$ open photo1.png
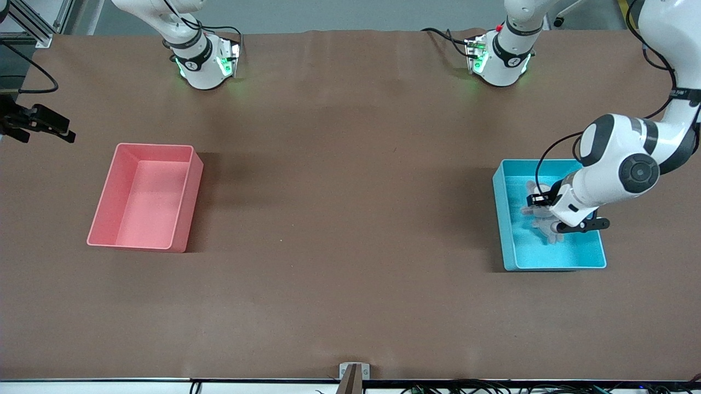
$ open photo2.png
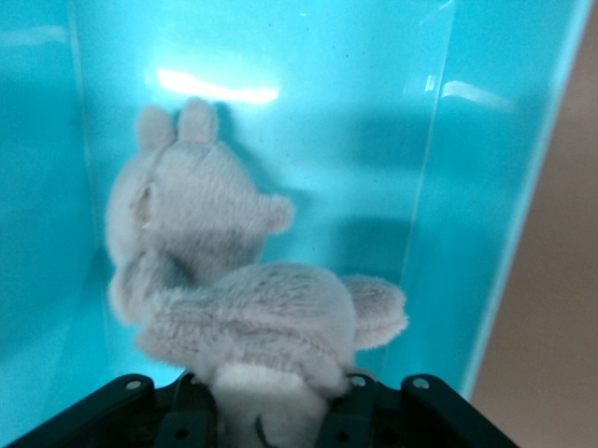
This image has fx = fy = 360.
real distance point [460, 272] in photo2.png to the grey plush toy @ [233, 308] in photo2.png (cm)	12.1
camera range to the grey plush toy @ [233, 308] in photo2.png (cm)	11.0
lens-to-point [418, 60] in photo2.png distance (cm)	20.9
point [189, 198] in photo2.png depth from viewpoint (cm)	17.8
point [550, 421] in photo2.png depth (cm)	29.2
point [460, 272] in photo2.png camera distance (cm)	17.9
